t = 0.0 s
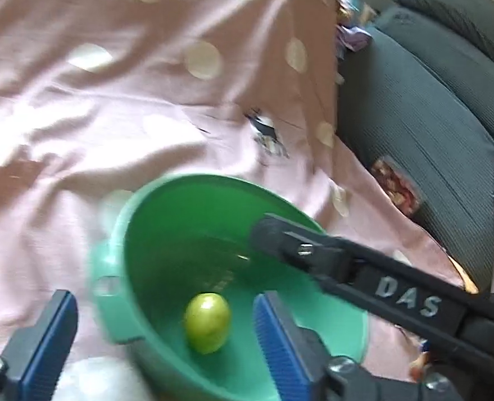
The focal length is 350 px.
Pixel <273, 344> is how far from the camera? 0.099 m
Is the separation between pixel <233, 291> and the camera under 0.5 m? yes
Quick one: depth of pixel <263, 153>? 0.548 m
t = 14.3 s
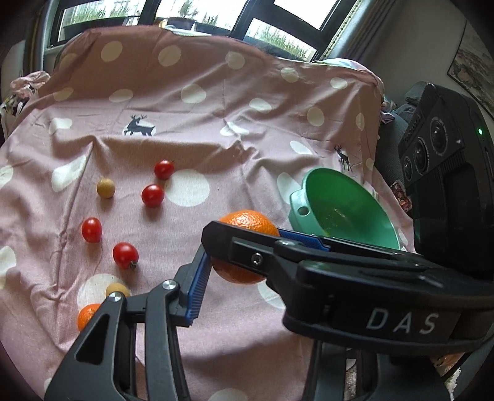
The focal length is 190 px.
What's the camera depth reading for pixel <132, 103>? 0.343 m
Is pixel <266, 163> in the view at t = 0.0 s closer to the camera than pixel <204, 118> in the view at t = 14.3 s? no
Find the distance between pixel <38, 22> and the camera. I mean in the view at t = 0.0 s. 0.401 m
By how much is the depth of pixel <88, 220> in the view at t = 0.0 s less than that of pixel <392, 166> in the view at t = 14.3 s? 0.340 m
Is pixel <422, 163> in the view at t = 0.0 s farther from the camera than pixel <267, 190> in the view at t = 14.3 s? yes
